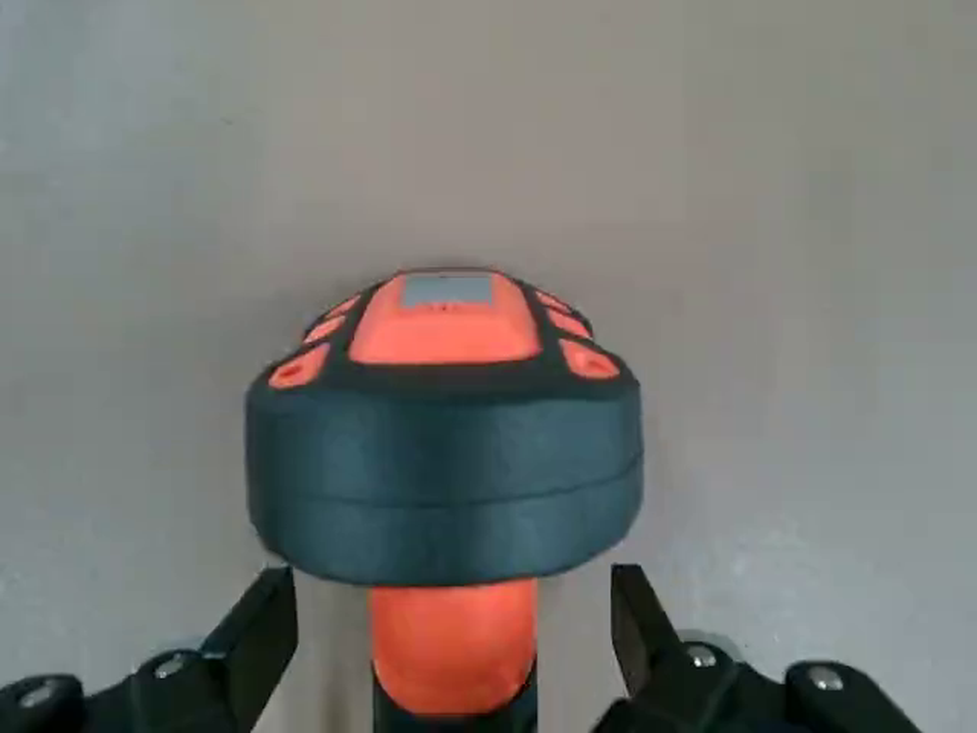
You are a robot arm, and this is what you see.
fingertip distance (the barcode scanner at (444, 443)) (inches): 3.3
